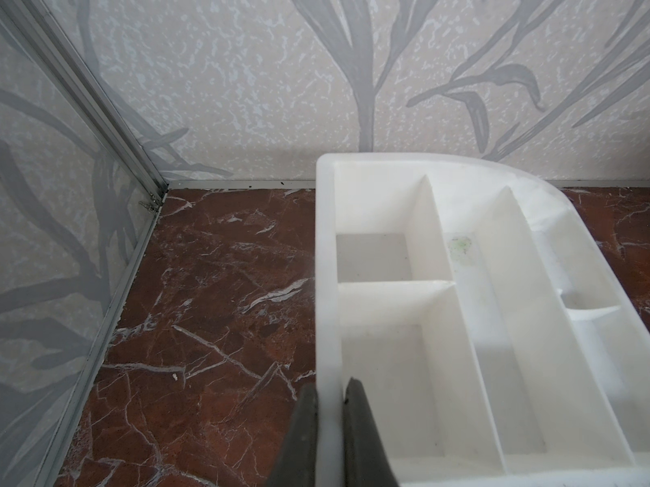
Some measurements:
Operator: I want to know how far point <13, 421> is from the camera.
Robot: Maybe 31.9 cm.
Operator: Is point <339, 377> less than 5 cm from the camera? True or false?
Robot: false
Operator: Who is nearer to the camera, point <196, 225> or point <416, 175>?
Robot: Point <416, 175>, I think.
